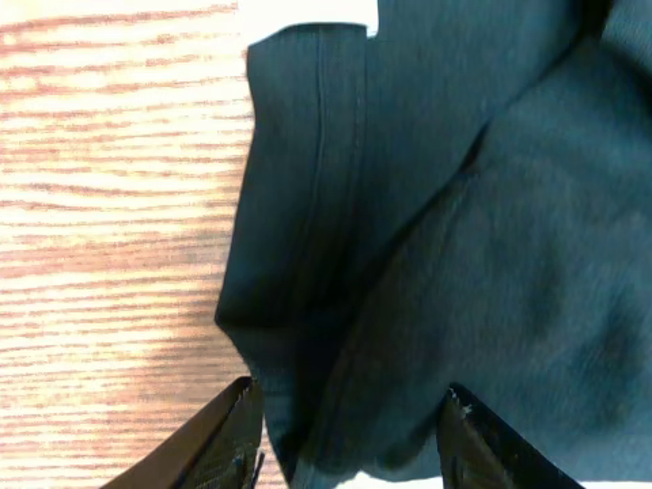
In camera coordinates, the surface at x=610, y=37 has a depth of 103 mm.
Along the camera's viewing axis, the surface at x=508, y=93 is 112 mm out.
The distance from the camera to the surface at x=431, y=216 comes out to 115 mm.
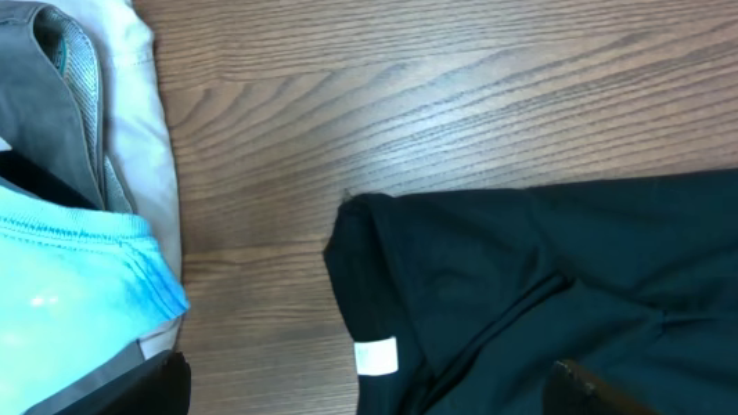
In camera coordinates, the surface at x=213, y=129 has a depth of 340 mm.
Along the camera's viewing axis, the surface at x=117, y=371 is 299 mm out.
The distance from the camera to the surface at x=366, y=259 comes out to 341 mm.
